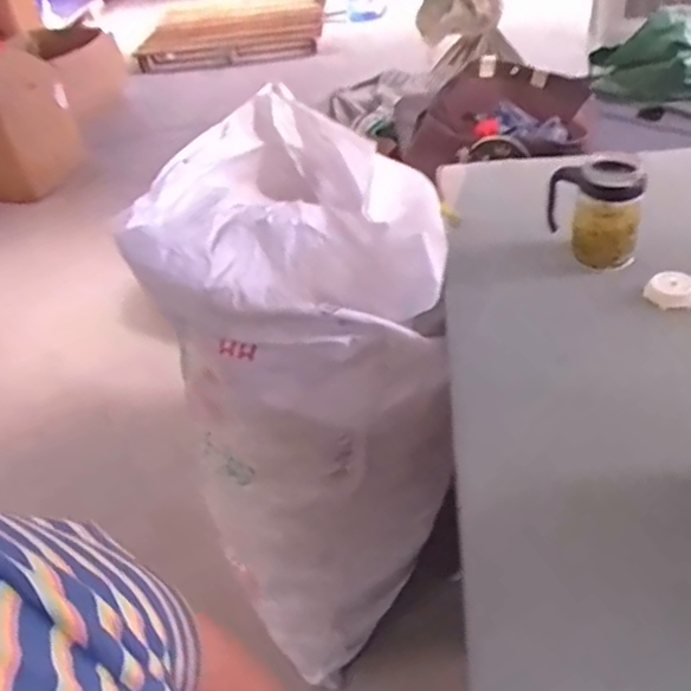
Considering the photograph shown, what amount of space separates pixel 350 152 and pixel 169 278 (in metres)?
0.424

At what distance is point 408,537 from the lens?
1.161 metres

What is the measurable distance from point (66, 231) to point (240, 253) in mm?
1966

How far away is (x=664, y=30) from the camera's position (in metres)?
1.559

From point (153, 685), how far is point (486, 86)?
4.093ft

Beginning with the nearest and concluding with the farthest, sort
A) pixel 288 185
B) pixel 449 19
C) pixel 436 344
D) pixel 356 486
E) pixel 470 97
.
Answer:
pixel 436 344 → pixel 356 486 → pixel 288 185 → pixel 470 97 → pixel 449 19

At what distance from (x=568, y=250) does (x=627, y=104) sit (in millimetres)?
946

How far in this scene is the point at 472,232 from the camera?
101.4 centimetres

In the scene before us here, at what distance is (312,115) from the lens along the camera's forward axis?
1069mm

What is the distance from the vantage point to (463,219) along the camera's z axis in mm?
1039

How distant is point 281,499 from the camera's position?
1.058 meters

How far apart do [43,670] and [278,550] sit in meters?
0.975

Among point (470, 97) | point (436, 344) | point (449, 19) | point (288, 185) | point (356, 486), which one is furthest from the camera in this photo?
point (449, 19)

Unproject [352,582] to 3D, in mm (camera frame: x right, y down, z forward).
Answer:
(11, 399, 1172)

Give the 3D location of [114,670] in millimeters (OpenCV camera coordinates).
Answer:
(-90, 127, 272)

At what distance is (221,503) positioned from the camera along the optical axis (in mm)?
1165

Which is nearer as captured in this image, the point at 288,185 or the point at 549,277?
the point at 549,277

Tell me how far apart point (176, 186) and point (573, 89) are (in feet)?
2.583

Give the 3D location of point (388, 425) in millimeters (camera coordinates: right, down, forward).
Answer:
(60, 111, 972)

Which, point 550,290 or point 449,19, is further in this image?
point 449,19

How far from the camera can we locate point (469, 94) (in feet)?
4.347

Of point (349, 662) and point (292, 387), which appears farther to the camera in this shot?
point (349, 662)

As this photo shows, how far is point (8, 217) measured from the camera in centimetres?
247.3
